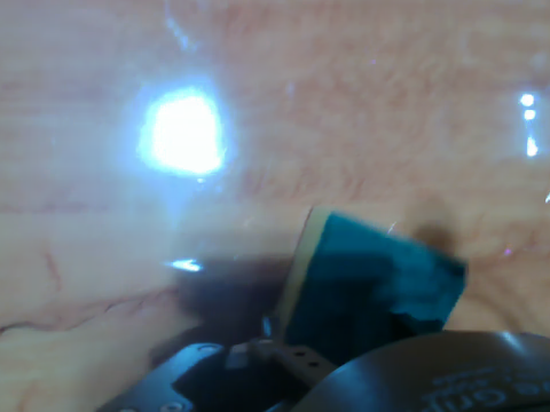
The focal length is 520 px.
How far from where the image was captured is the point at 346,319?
0.717 ft

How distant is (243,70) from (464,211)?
0.434 ft

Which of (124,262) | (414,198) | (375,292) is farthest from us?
(414,198)

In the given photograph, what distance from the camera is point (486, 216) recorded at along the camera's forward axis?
0.890 ft

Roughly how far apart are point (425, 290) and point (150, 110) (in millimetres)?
149

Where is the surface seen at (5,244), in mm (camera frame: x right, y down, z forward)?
(-124, 18, 233)

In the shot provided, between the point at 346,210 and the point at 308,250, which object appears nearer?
the point at 308,250

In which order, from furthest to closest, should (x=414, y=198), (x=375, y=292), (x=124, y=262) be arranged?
(x=414, y=198), (x=124, y=262), (x=375, y=292)

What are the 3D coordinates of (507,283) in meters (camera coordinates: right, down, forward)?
(0.119, 0.040, 0.273)

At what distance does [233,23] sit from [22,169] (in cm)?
12.1

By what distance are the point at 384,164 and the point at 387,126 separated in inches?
0.75

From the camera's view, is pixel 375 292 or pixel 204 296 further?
pixel 204 296

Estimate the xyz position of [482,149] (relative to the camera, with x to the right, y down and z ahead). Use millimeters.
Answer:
(106, -29, 271)

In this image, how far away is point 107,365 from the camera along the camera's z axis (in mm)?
240

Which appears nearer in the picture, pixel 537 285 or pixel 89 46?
pixel 89 46

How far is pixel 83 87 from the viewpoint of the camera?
0.24 m

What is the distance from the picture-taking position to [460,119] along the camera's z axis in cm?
26.8

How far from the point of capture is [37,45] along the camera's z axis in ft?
0.77

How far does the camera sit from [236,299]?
0.25 metres

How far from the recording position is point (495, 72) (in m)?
0.27

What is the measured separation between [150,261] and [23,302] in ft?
0.20

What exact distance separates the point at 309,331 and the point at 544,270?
0.14 meters

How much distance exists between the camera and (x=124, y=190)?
24.2cm
